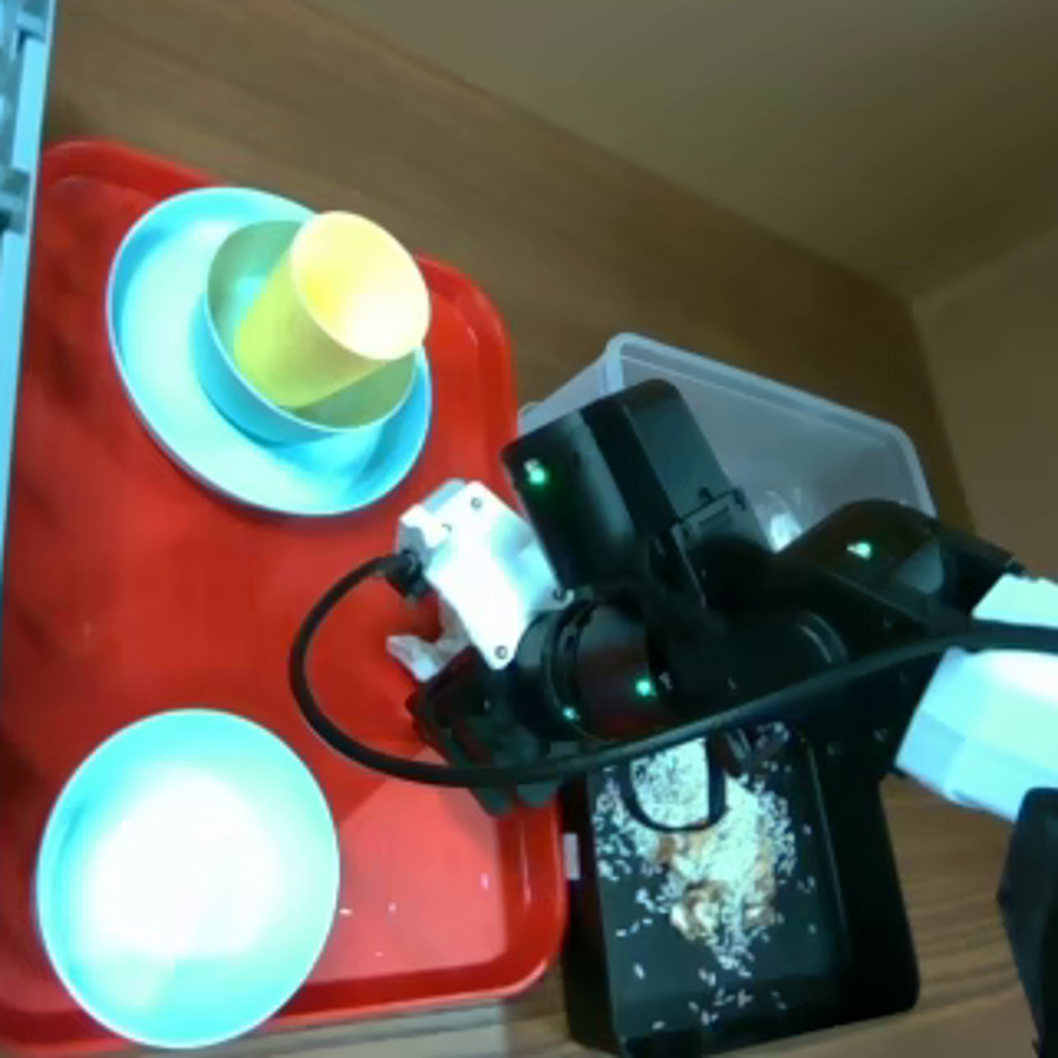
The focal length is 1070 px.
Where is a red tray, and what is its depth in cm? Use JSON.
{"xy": [166, 581], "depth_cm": 47.9}
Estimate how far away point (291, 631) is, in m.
0.509
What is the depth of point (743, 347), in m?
0.863
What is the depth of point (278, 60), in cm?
64.7
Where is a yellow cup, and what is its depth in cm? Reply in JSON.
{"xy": [341, 311], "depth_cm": 48.0}
